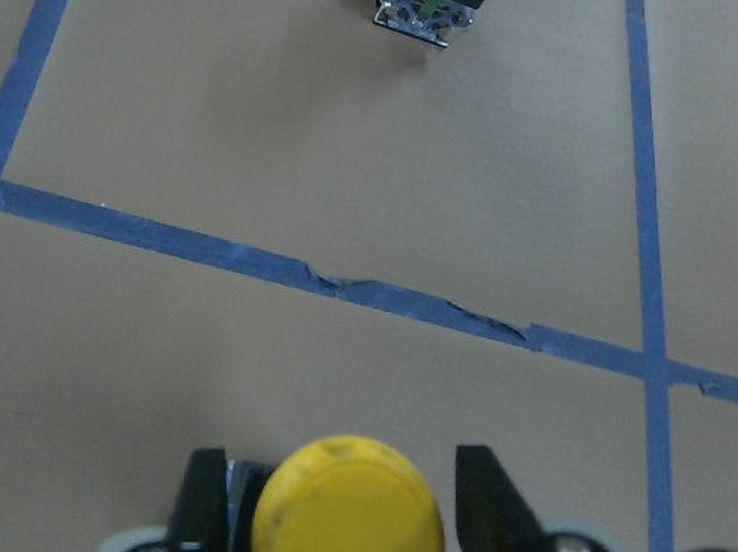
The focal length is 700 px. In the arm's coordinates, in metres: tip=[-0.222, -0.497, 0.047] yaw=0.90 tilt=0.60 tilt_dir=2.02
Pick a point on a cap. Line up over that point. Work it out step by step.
Cap: at (349, 518)
Going straight down, the gripper lands at: (340, 486)
Error right in the image ≈ -0.006 m
Error up in the image ≈ -0.007 m
Image right, in the arm's axes = (cos(yaw), sin(yaw)) = (cos(0.90), sin(0.90)) = (0.622, 0.783)
Image up, in the arm's axes = (-sin(yaw), cos(yaw)) = (-0.783, 0.622)
Move = error right * image right + error up * image up = -0.006 * (0.622, 0.783) + (-0.007) * (-0.783, 0.622) = (0.002, -0.009) m
New position = tip + move = (-0.222, -0.497) + (0.002, -0.009) = (-0.220, -0.506) m
Length of the move = sqrt(0.002^2 + (-0.009)^2) = 0.009 m
Already lined up (within 0.02 m)? 0.009 < 0.02, so yes
